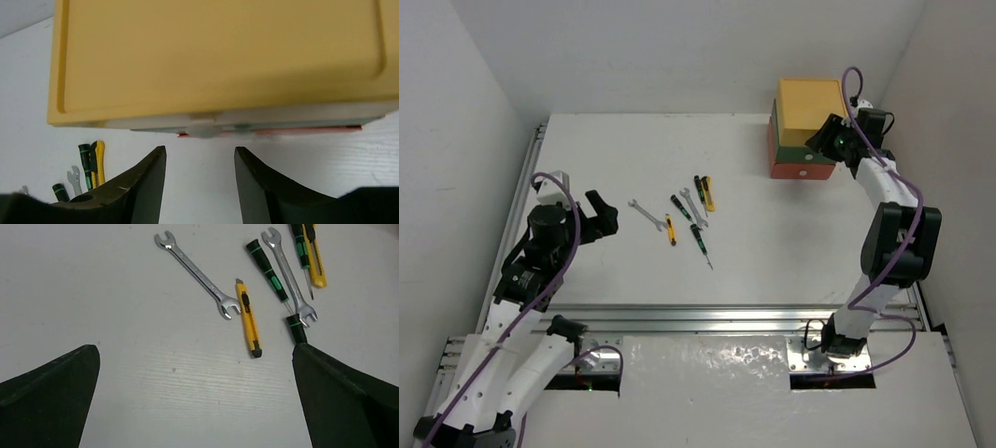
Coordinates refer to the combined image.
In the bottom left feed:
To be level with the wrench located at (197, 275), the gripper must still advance 8.6 inches.
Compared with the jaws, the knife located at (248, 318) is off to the right.
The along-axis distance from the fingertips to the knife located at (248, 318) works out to 7.1 inches.
